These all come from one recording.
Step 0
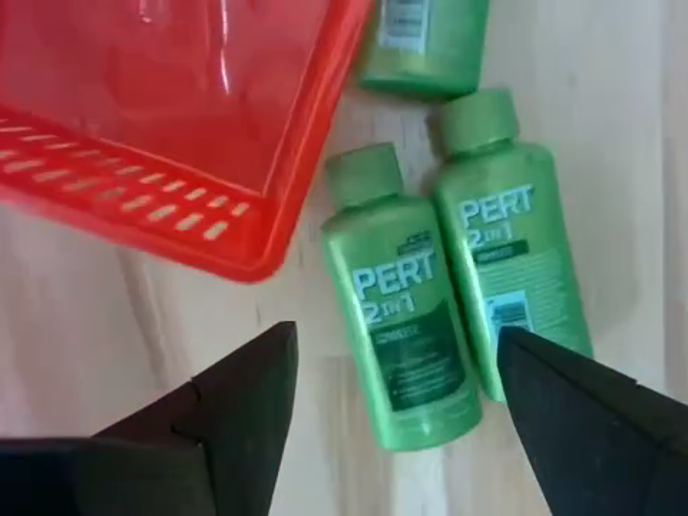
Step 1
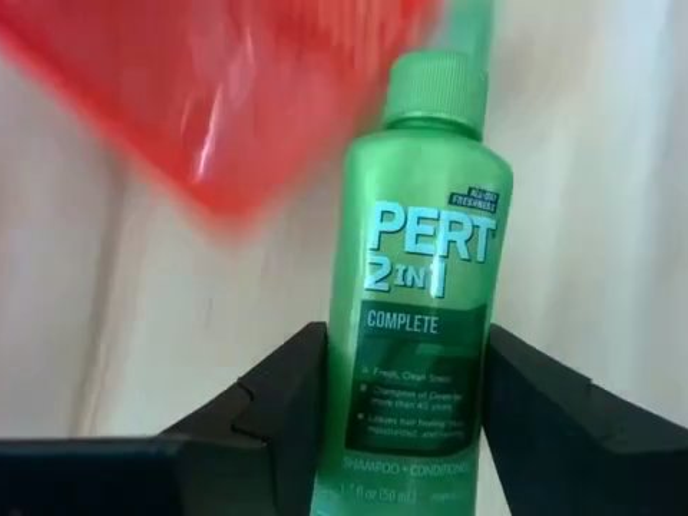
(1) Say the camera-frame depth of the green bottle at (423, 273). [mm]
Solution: 84 mm
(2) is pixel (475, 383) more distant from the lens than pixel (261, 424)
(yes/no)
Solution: yes
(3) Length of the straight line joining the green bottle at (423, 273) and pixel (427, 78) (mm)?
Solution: 40 mm
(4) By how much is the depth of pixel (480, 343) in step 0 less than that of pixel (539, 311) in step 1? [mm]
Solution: 54 mm
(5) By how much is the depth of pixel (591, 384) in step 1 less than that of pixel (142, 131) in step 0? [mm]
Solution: 85 mm
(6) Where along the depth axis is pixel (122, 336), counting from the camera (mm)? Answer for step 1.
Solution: 175 mm
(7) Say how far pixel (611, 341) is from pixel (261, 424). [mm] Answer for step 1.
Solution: 203 mm
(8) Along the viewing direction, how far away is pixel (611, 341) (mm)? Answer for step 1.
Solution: 212 mm
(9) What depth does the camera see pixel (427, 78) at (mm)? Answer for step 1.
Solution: 93 mm
